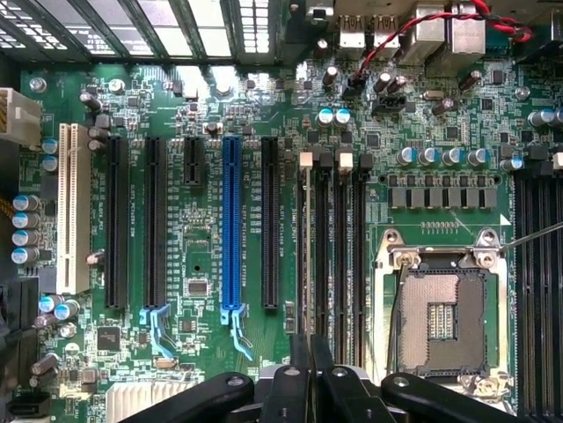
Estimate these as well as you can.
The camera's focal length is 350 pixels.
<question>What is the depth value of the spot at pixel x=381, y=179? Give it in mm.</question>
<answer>193 millimetres</answer>
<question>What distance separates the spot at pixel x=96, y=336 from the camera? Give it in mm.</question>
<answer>185 millimetres</answer>
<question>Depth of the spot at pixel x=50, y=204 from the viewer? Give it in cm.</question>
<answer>18.4 centimetres</answer>
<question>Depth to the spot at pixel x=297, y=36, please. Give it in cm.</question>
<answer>18.7 centimetres</answer>
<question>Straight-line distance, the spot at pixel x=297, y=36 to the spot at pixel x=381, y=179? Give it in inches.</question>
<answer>3.6 inches</answer>
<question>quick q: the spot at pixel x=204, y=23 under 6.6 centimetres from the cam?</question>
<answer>no</answer>
